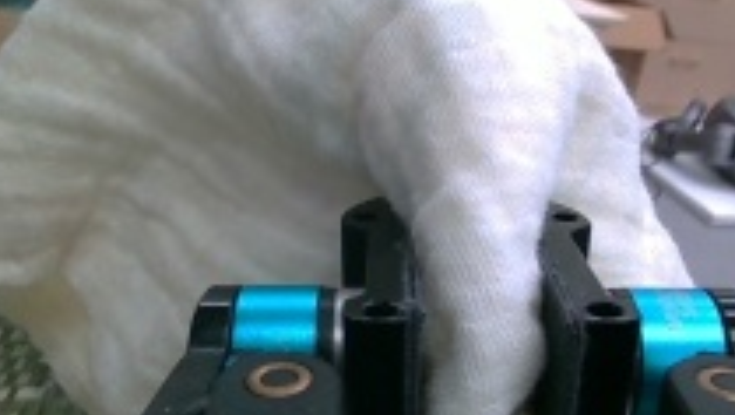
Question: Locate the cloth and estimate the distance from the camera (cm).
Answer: 290,103, 13 centimeters

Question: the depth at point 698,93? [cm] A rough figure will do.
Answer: 307 centimeters

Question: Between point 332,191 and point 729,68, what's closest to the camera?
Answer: point 332,191

